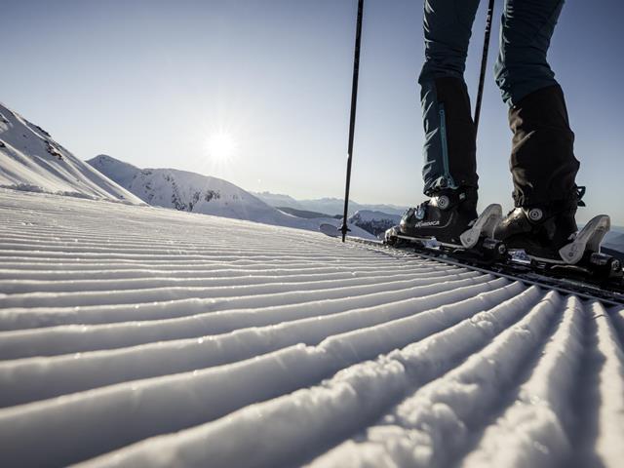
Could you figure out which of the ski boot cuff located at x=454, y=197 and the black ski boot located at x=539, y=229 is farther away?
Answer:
ski boot cuff
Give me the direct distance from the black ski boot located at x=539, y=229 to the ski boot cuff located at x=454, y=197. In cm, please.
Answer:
26.1
